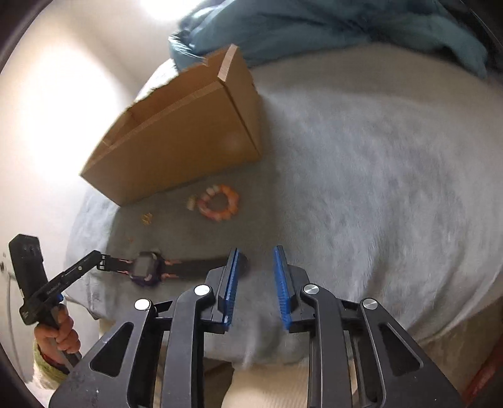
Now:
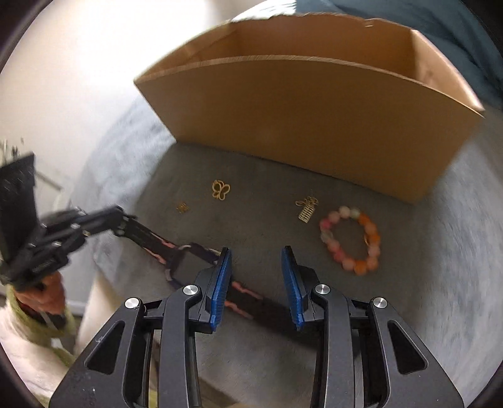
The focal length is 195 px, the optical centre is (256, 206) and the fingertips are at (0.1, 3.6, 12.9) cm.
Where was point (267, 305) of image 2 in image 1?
[184, 264]
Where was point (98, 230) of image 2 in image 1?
[87, 267]
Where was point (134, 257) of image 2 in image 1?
[112, 285]
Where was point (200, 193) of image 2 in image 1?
[137, 227]
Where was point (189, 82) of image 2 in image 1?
[113, 161]
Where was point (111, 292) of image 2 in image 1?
[106, 322]
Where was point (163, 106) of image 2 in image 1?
[101, 183]
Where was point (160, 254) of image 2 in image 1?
[125, 270]
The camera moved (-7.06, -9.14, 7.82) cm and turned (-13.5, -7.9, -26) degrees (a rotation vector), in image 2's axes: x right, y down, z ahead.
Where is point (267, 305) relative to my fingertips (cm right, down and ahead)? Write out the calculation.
In image 1: (184, 264)
Lens distortion: too large to triangulate
Depth ≈ 12.9 cm
Right of the camera ≈ 0.8 cm
Down from the camera ≈ 7.3 cm
Offset = (right, down, depth) − fingertips = (0.8, 7.3, 12.9) − (0.1, 3.6, 12.9) = (0.7, 3.7, 0.0) cm
If I closed now, would that point be between the fingertips? no
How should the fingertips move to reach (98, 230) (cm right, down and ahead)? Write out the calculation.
In image 1: (87, 267)
Lens distortion: too large to triangulate
Depth ≈ 12.3 cm
Right of the camera ≈ -13.5 cm
Down from the camera ≈ 2.0 cm
Offset = (right, down, depth) − fingertips = (-13.5, 2.0, 12.3) − (0.1, 3.6, 12.9) = (-13.6, -1.6, -0.6) cm
If I closed now, would that point be between the fingertips? no
